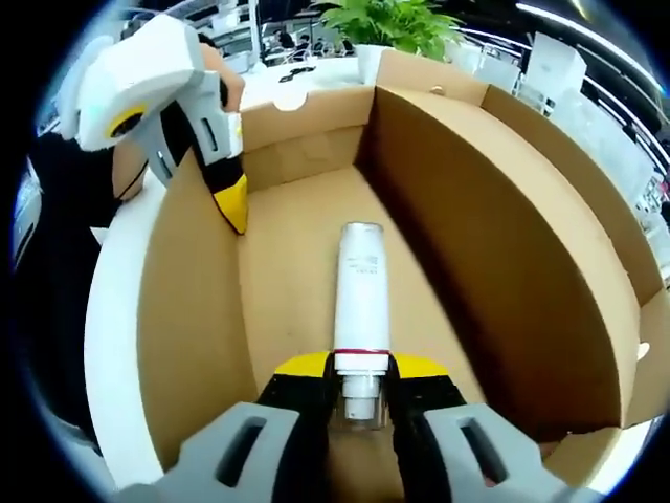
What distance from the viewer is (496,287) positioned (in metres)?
0.104

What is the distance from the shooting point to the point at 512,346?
0.095 m

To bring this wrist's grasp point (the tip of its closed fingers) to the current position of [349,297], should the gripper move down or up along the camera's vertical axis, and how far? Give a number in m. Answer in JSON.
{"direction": "up", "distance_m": 0.033}

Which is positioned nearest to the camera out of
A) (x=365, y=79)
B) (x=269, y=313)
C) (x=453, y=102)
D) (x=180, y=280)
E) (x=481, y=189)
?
(x=180, y=280)

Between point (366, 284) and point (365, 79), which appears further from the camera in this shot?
point (365, 79)

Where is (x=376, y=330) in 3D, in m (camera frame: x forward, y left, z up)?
(0.106, -0.012, -0.038)

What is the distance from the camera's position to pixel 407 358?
0.095 m

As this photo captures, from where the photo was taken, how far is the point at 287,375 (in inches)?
3.21

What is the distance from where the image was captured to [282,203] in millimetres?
195

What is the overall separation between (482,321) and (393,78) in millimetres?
213

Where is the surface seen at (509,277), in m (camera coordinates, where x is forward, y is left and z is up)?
(0.094, -0.082, -0.011)

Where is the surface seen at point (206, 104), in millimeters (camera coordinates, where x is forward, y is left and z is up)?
(92, 93, 96)

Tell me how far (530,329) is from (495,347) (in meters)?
0.033

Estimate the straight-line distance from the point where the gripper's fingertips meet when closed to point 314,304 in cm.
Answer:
4.6

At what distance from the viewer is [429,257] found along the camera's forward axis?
16.3 centimetres

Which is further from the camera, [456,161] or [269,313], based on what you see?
[269,313]

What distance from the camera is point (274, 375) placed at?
80 mm

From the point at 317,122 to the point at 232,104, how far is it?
0.256ft

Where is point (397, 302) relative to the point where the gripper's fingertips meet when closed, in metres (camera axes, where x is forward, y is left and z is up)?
(0.017, -0.019, 0.024)

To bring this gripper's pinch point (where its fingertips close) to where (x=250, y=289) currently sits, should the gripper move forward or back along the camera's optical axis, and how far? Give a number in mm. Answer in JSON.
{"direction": "forward", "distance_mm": 21}

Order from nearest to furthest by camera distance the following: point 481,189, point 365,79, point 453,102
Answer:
point 481,189
point 453,102
point 365,79

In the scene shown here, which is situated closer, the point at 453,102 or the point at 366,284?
the point at 366,284

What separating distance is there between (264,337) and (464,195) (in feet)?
0.500

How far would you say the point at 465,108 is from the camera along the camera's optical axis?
0.159 metres

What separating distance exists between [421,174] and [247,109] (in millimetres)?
149

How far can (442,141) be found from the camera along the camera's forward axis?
0.374 ft

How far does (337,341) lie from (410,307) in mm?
60
